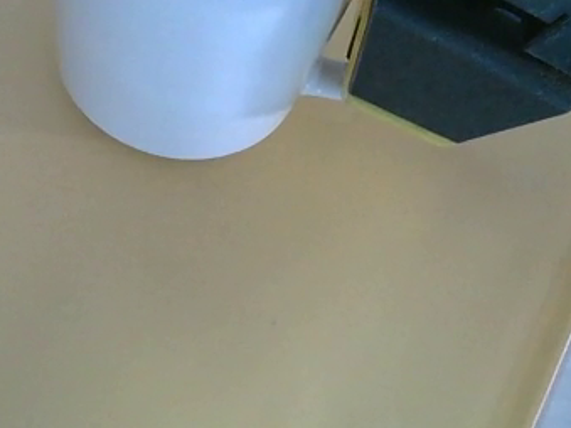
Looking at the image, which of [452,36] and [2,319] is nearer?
[452,36]

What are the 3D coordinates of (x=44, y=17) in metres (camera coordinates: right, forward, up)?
(-0.083, 0.223, 0.068)

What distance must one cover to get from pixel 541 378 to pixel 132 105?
0.156 metres

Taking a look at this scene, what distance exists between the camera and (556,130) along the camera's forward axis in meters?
0.260

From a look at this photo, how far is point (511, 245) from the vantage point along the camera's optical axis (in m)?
0.239

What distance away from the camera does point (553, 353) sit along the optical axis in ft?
0.737

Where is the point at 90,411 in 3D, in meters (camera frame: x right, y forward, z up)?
(-0.055, 0.186, -0.056)

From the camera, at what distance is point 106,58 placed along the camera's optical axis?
0.167 meters

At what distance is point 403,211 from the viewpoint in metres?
0.233

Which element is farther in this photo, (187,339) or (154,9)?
(187,339)

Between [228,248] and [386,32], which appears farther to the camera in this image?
[228,248]

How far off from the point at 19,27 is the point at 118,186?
0.067 m

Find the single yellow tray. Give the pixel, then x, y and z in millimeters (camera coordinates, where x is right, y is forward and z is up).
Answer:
(147, 344), at (-41, 197, -39)

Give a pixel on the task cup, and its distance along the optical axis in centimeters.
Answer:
[197, 41], 15.2 centimeters

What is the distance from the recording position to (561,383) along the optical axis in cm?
22.8

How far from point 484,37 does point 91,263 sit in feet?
0.419

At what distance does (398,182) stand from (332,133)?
0.029m

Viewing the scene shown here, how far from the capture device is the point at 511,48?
15.4 cm

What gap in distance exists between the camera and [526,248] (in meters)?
0.240
